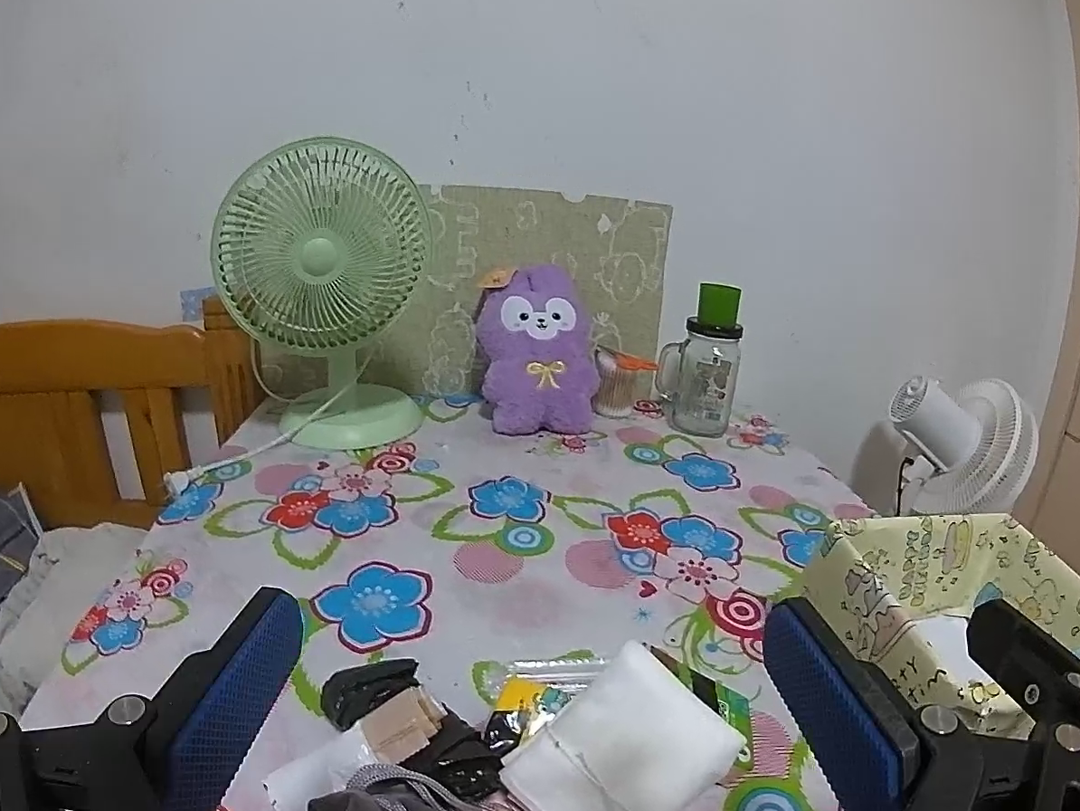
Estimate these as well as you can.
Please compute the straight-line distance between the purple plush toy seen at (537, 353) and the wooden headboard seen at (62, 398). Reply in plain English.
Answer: Straight-line distance, the purple plush toy to the wooden headboard: 73.8 cm.
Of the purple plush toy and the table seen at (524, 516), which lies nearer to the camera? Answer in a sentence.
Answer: The nearer to the camera, of the purple plush toy and the table, is the table.
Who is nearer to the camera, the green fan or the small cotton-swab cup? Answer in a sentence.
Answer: Looking at the green fan and the small cotton-swab cup, the camera sits closer to the green fan.
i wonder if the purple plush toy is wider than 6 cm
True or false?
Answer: true
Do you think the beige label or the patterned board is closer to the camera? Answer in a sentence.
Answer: Looking at the beige label and the patterned board, what sits nearer the lens is the beige label.
